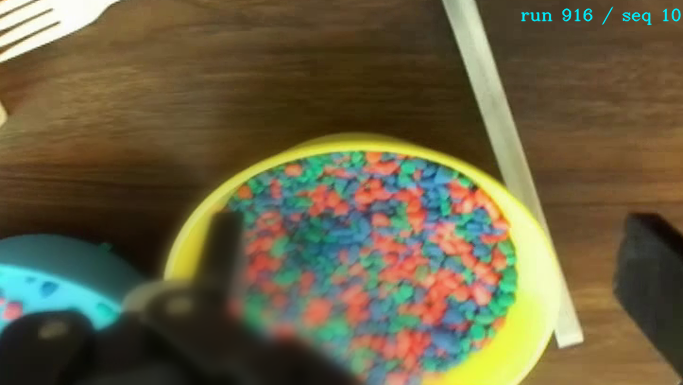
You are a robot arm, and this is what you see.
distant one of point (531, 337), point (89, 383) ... point (531, 337)
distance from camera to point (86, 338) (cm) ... 10.4
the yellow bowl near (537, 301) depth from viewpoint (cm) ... 32.2
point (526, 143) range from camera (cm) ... 34.4
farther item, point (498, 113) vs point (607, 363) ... point (607, 363)
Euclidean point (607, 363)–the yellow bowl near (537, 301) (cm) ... 13.4
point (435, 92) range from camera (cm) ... 32.8
